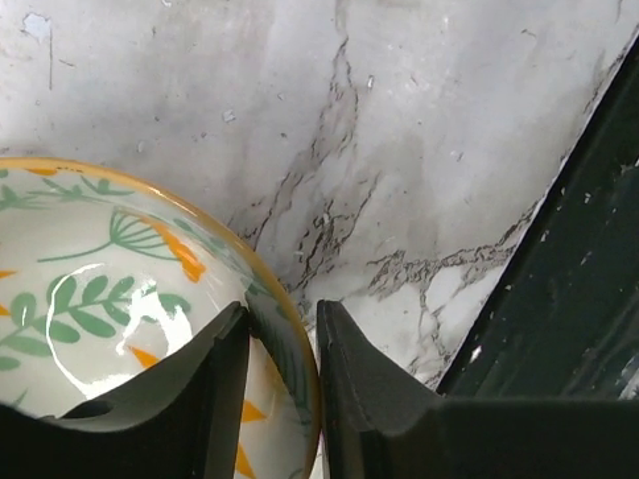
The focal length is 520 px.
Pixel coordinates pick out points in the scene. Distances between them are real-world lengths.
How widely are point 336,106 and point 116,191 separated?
0.070 metres

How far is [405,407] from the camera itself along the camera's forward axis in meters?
0.074

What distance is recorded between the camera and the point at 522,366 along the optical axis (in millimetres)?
192

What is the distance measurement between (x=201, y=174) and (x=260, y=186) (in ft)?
0.062

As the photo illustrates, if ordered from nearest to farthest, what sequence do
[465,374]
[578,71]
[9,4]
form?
[9,4], [578,71], [465,374]

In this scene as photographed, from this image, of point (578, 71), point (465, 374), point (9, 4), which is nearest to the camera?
point (9, 4)

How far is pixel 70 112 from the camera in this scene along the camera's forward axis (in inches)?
5.97

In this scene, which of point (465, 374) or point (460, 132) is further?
point (465, 374)

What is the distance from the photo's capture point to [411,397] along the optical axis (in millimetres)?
80

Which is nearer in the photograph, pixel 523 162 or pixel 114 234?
pixel 114 234

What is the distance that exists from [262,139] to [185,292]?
5.3 cm

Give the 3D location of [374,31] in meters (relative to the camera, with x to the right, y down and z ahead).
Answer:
(0.016, -0.062, 0.154)

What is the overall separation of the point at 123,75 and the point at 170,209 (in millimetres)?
50

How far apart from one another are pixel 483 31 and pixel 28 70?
13.5cm

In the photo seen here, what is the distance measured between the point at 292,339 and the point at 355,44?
3.48 inches

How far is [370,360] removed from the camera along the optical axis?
98mm

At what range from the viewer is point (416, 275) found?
0.582ft

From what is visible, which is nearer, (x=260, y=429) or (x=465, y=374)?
(x=260, y=429)

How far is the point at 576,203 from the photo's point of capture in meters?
0.176

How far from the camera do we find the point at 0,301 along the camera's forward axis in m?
0.153

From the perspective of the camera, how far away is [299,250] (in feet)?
0.560

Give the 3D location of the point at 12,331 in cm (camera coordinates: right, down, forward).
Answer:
(-9.5, 2.9, 15.7)

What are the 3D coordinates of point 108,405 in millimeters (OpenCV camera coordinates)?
(-31, 25, 75)
